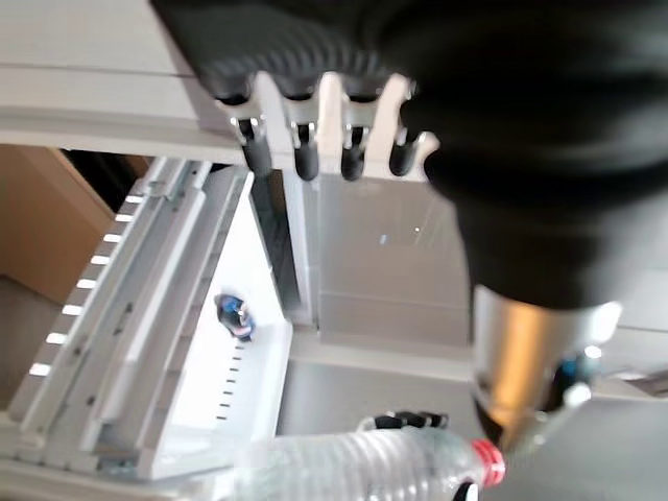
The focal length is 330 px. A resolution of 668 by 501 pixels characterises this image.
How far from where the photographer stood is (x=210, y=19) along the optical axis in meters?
0.069

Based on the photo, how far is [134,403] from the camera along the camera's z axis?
0.257 m

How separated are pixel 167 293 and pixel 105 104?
19.5 centimetres

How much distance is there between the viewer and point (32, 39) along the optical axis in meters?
0.275

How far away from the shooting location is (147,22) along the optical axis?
9.92 inches

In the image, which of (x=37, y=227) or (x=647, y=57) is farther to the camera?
(x=37, y=227)

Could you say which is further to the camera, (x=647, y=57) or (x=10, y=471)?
(x=10, y=471)

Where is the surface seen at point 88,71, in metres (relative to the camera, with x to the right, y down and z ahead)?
(-0.227, -0.178, 0.294)

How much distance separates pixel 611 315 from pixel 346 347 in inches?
35.45

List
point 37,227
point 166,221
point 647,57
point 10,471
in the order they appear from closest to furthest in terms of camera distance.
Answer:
point 647,57
point 10,471
point 166,221
point 37,227

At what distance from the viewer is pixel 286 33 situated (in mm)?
69

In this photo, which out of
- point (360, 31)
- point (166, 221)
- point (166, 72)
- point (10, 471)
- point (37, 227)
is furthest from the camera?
point (37, 227)

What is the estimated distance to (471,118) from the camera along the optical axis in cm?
5.2

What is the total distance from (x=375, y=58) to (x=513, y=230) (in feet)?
0.149

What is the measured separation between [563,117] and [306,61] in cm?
5.9

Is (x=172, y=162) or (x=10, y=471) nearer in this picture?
(x=10, y=471)

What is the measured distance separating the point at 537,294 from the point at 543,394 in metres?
0.037

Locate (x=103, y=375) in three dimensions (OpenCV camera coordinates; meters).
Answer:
(-0.194, 0.087, 0.271)

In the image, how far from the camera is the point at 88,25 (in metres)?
0.259

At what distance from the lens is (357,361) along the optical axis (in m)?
0.973

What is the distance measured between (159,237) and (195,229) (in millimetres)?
39

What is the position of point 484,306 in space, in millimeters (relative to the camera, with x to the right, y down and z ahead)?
(34, 9, 77)

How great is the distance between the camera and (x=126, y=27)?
0.257 metres
